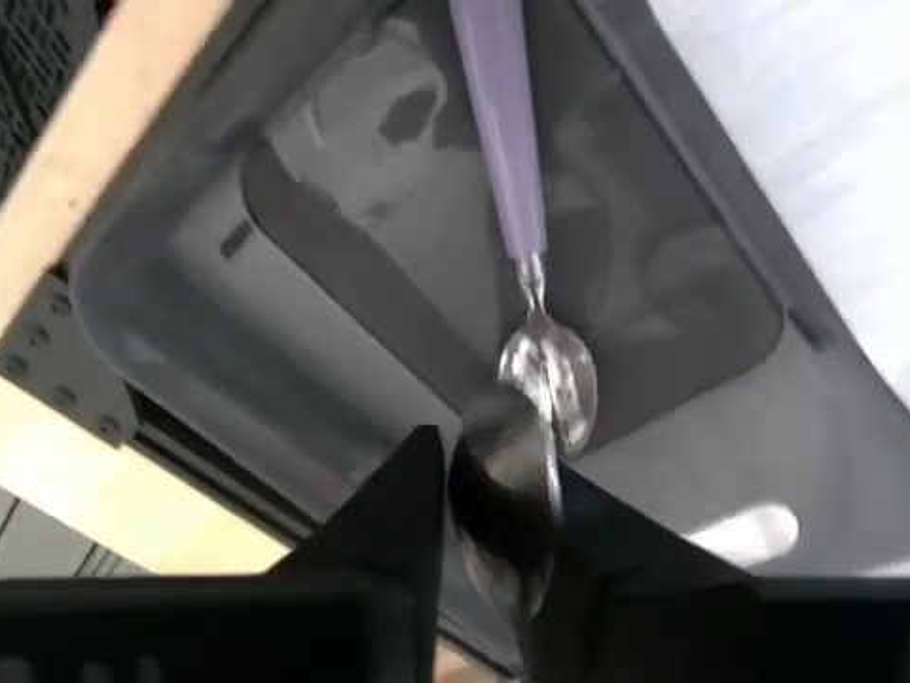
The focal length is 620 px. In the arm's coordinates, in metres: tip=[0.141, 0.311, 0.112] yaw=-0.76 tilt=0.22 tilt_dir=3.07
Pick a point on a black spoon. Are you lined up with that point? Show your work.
Black spoon: pixel (507, 484)
Where the gripper would land: (495, 238)
Offset right in the image ≈ 0.007 m
Offset up in the image ≈ 0.010 m (measured parallel to the ground, though from here the point appears below the landing spot)
Image right, in the arm's axes = (cos(yaw), sin(yaw)) = (cos(-0.76), sin(-0.76)) = (0.725, -0.689)
Image up, in the arm's axes = (-sin(yaw), cos(yaw)) = (0.689, 0.725)
Move = offset right * image right + offset up * image up = 0.007 * (0.725, -0.689) + 0.010 * (0.689, 0.725) = (0.012, 0.002) m
Target = tip + move = (0.141, 0.311) + (0.012, 0.002) = (0.153, 0.313) m
Distance to move = sqrt(0.012^2 + 0.002^2) = 0.012 m
Lined up (within 0.02 m)? 0.012 < 0.02, so yes
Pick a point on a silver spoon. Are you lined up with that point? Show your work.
Silver spoon: pixel (550, 369)
Where the gripper would land: (495, 238)
Offset right in the image ≈ 0.024 m
Offset up in the image ≈ -0.050 m
Image right, in the arm's axes = (cos(yaw), sin(yaw)) = (cos(-0.76), sin(-0.76)) = (0.725, -0.689)
Image up, in the arm's axes = (-sin(yaw), cos(yaw)) = (0.689, 0.725)
Move = offset right * image right + offset up * image up = 0.024 * (0.725, -0.689) + (-0.050) * (0.689, 0.725) = (-0.017, -0.053) m
Target = tip + move = (0.141, 0.311) + (-0.017, -0.053) = (0.124, 0.258) m
Distance to move = sqrt((-0.017)^2 + (-0.053)^2) = 0.056 m
Lined up (within 0.02 m)? 0.056 >= 0.02, so no
